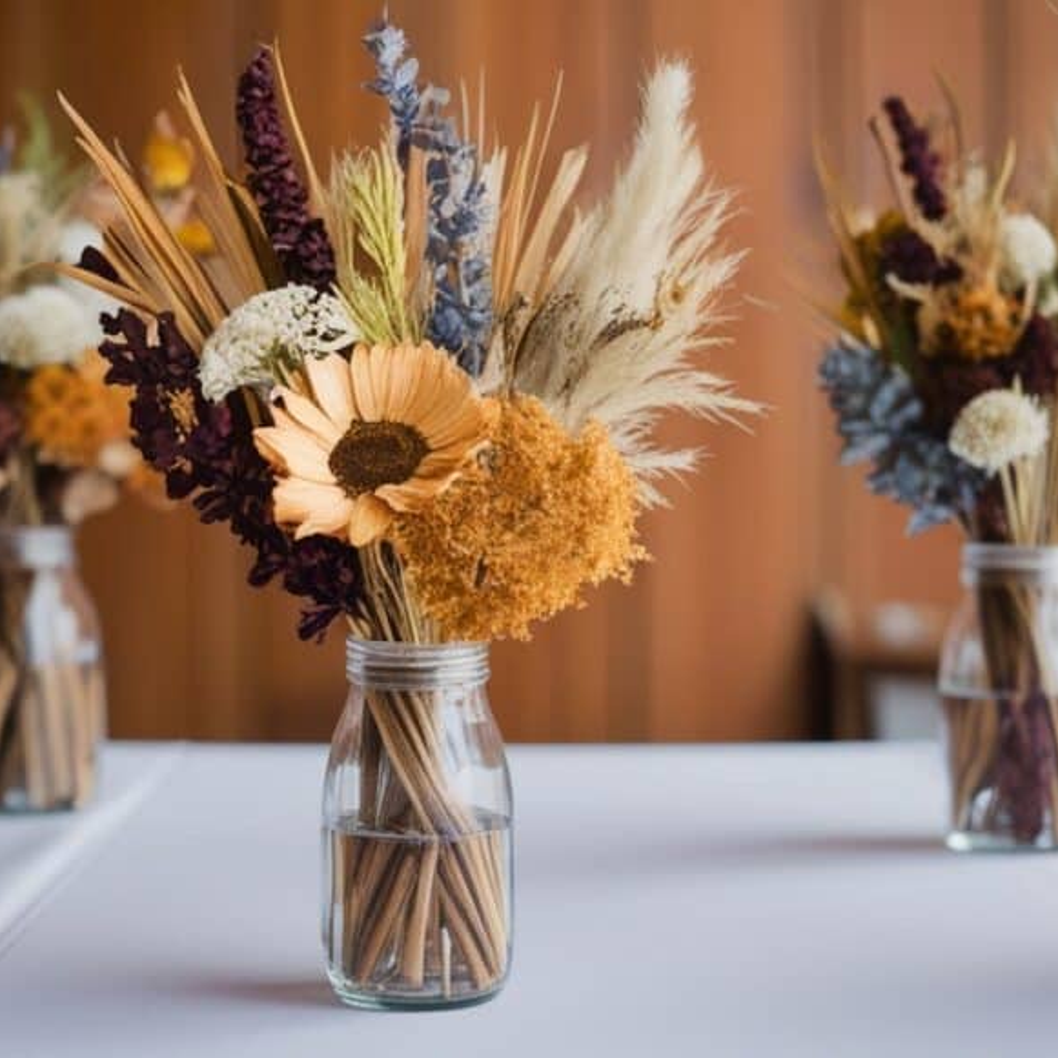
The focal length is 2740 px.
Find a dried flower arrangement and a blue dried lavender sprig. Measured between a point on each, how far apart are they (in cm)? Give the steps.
Dried flower arrangement: at (417, 419), depth: about 105.3 cm
Blue dried lavender sprig: at (445, 201), depth: about 105.6 cm
Offset in the image plane: about 8.5 cm
Depth offset = 105.6 - 105.3 = 0.3 cm
Straight-line distance = sqrt(offset in the image plane^2 + depth offset^2) = sqrt(8.5^2 + 0.3^2) = 8.5 cm
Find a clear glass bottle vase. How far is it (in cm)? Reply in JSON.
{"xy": [417, 833], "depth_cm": 109.6}
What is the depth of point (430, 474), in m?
1.045
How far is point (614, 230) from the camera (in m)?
1.097
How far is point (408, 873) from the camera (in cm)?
109.5
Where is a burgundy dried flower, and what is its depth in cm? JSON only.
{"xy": [221, 468], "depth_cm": 108.1}
